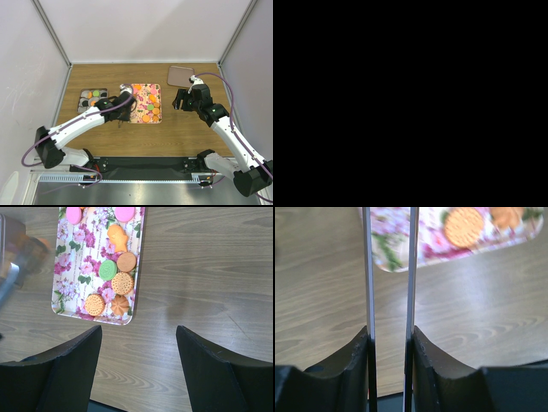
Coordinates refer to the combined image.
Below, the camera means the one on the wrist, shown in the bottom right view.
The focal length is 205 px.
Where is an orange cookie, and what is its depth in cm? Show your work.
Location: (463, 226)
Endpoints: (446, 217), (479, 234)
Size in pixels = √((479 − 446)² + (234 − 217)²) = 37 px
Actual size ≈ 4.7 cm
Depth = focal length × actual size ÷ size in pixels = 205 × 4.7 ÷ 37 = 26.0 cm
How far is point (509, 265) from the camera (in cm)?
27.9
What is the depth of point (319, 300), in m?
0.293
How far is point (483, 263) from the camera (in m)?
0.278
